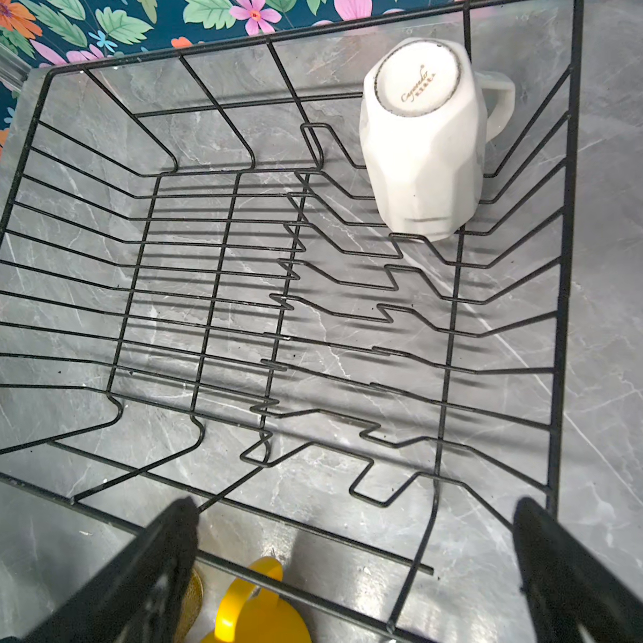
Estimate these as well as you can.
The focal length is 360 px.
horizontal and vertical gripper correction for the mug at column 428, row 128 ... right by 0.04 meters, up by 0.08 meters
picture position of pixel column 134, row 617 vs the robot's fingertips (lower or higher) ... lower
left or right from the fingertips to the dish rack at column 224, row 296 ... left
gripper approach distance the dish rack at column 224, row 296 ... 0.28 meters
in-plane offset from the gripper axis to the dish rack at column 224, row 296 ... left by 0.13 meters, down by 0.07 meters
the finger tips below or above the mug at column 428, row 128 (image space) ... below
